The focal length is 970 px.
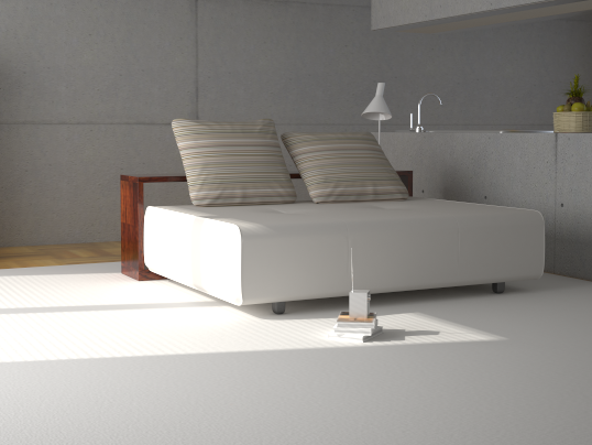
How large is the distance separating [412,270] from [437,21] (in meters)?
3.27

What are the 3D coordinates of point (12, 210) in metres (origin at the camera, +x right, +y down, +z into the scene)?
(-2.52, -0.10, 8.59)

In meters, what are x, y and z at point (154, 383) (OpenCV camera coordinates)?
(-0.58, 0.66, 4.00)

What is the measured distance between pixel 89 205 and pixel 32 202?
52 cm

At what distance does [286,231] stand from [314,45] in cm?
482

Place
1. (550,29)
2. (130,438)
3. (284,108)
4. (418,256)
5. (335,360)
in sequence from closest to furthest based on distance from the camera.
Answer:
(130,438) < (335,360) < (418,256) < (284,108) < (550,29)

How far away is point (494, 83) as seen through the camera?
1092 centimetres

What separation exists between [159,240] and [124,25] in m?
3.28

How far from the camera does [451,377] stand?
4128 millimetres

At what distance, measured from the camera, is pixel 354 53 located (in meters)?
10.1

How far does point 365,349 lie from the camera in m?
4.63

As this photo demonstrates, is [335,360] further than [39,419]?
Yes

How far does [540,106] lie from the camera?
443 inches

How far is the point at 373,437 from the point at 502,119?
8191 mm

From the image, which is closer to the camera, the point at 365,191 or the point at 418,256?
the point at 418,256

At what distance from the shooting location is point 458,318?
5389 millimetres

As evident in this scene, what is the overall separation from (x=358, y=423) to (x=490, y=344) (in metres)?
1.48

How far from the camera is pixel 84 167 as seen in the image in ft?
29.0

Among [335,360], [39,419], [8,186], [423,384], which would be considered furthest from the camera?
[8,186]

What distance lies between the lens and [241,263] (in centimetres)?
526

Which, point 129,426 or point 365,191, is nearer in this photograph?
point 129,426

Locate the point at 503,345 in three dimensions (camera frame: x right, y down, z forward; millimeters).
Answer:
(1000, 591, 4739)

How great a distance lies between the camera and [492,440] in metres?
3.30
